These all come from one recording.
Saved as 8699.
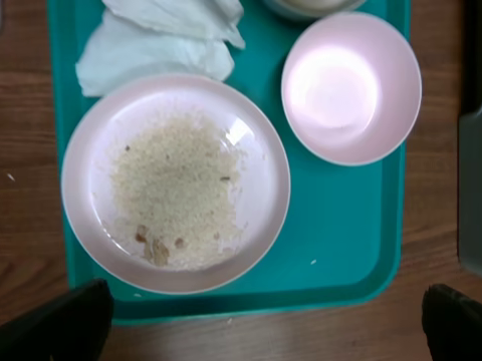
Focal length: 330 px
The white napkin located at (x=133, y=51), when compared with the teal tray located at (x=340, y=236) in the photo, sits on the left.
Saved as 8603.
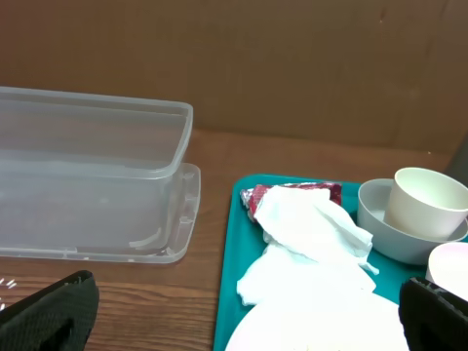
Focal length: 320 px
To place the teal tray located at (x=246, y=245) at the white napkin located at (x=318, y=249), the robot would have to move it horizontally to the right in the image.
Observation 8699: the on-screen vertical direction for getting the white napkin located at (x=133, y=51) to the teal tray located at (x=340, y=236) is down
